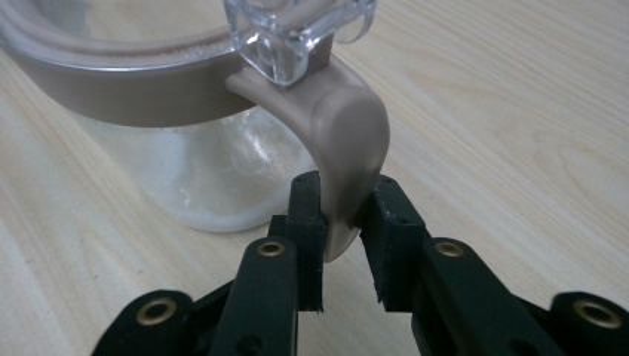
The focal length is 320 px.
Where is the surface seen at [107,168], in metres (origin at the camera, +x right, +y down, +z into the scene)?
(-0.097, -0.004, 0.150)

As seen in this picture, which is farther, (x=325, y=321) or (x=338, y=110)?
(x=325, y=321)

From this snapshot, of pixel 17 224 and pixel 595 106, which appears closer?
pixel 17 224

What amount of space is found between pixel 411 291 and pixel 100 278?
12.1cm

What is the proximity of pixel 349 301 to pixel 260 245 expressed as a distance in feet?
0.23

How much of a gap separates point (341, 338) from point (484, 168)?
0.347 ft

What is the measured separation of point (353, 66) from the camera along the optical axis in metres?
0.19

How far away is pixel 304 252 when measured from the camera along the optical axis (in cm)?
7.4

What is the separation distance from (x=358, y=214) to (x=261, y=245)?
3.2 centimetres

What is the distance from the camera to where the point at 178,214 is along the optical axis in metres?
0.14

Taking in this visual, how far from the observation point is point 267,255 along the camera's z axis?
0.222 ft

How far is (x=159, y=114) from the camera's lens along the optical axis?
0.264 ft

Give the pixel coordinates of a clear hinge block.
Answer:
(297,28)

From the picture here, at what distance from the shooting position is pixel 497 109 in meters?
0.18

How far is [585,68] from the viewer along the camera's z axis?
0.20 metres

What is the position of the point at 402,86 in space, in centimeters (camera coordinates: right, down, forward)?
(5.0, -5.1, 18.2)

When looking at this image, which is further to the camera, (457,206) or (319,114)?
(457,206)

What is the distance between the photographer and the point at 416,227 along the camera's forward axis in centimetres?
7.4
